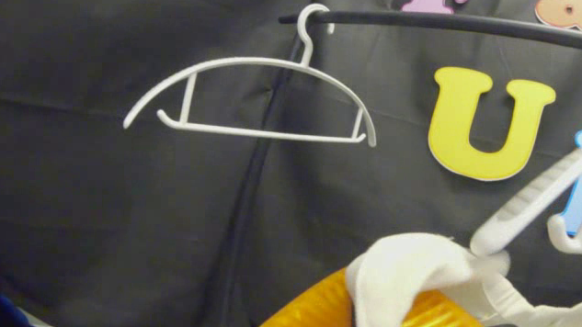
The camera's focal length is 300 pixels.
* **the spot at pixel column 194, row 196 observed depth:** 93 cm.
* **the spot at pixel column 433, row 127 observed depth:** 71 cm.
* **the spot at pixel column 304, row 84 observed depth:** 95 cm.
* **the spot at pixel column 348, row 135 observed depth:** 85 cm.
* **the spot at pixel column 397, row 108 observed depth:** 78 cm.
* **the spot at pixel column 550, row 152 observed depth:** 52 cm.
